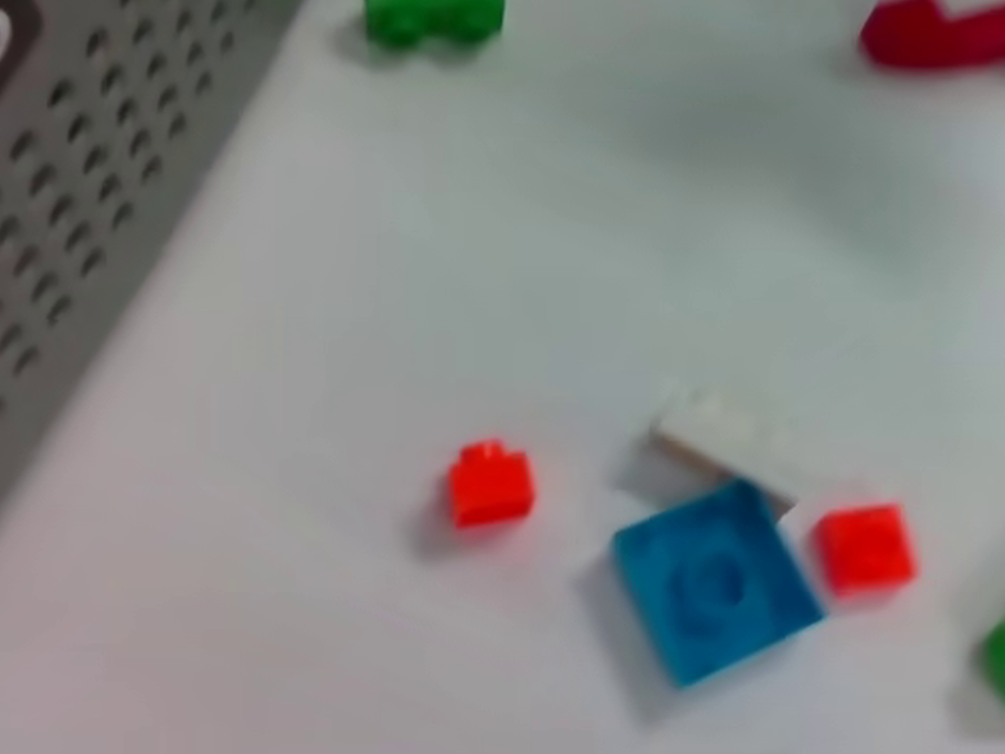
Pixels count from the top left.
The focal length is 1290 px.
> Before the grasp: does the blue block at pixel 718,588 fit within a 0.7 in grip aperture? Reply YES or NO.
NO.
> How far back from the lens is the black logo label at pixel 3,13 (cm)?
17.4
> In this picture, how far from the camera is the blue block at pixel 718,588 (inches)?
9.9
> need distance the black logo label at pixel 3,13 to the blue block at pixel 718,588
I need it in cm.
15.9
